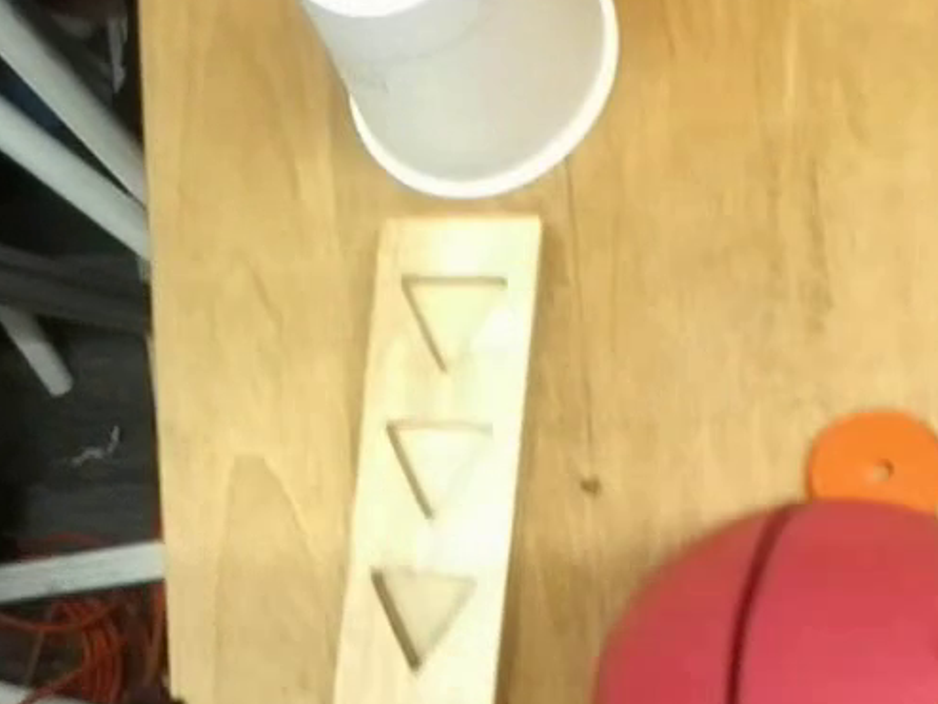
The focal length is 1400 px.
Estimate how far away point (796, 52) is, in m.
0.422
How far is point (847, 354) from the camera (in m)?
0.411
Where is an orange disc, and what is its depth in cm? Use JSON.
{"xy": [881, 455], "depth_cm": 39.7}
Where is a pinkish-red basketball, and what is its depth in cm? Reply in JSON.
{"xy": [847, 701], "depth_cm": 36.5}
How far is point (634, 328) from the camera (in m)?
0.434
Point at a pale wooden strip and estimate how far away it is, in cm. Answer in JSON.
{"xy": [440, 539], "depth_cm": 43.9}
